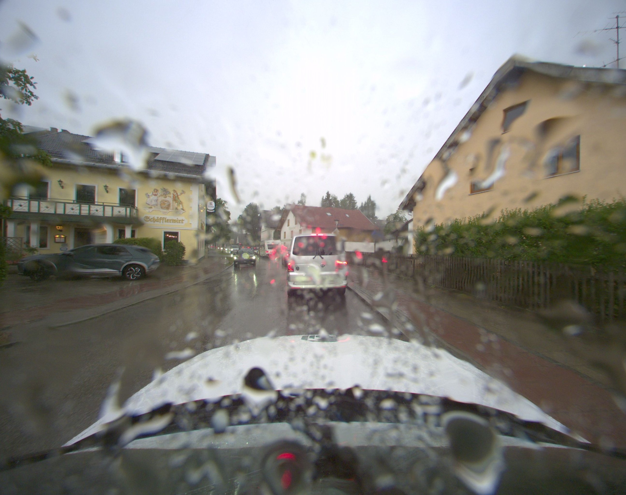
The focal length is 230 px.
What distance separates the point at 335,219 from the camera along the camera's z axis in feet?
140

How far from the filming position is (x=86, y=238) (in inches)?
858

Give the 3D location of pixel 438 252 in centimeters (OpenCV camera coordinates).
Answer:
(418, 22, 810)

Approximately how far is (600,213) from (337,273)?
17.1 feet

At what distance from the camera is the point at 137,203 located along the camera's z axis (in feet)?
56.2

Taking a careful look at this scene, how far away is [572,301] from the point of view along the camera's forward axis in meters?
4.07

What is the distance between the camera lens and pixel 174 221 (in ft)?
59.0

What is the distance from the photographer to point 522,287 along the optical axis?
4967 mm

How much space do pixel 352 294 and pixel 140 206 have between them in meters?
18.0

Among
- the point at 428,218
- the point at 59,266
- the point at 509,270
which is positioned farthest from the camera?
the point at 428,218

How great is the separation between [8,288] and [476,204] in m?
17.7

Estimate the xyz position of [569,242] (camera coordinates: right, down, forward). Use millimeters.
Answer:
(4668, -62, 4341)

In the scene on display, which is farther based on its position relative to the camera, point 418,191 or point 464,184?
point 418,191

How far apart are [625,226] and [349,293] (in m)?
5.17

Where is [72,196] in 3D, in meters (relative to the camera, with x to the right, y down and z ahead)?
(-16.41, -3.30, 15.72)

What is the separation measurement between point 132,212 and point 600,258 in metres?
21.5

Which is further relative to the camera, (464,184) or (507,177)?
(464,184)

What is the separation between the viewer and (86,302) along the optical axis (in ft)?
22.5

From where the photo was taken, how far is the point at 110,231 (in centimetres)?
1551

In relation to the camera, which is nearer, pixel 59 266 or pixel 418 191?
pixel 59 266

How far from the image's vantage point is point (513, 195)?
943cm

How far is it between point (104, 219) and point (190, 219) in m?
4.99

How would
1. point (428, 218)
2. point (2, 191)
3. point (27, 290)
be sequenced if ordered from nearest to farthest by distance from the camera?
1. point (2, 191)
2. point (27, 290)
3. point (428, 218)
